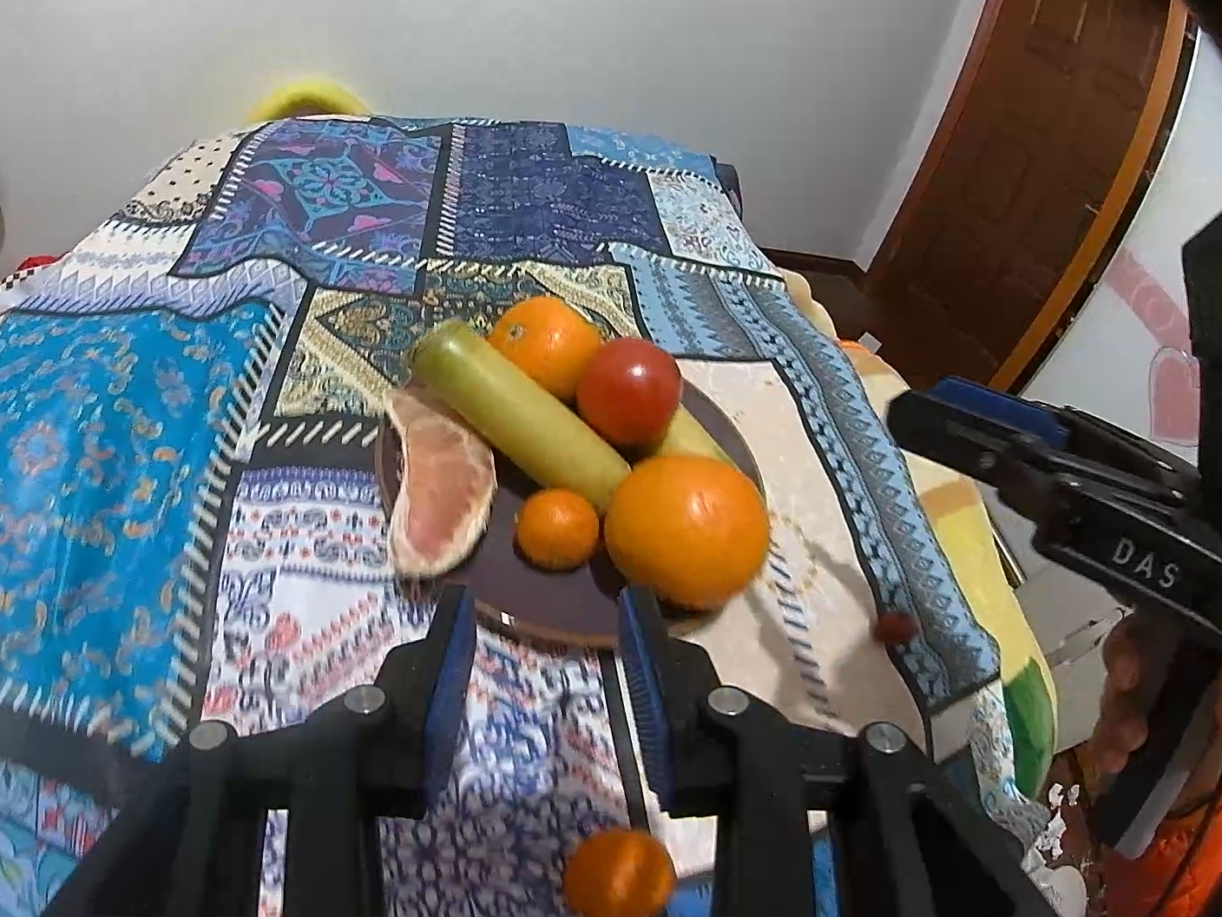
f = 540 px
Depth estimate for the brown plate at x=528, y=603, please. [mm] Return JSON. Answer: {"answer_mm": 203}
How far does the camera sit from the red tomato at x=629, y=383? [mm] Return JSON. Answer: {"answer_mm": 226}
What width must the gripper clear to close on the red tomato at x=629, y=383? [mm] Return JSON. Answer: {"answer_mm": 44}
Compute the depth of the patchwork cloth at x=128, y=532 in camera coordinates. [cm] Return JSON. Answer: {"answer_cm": 18.8}
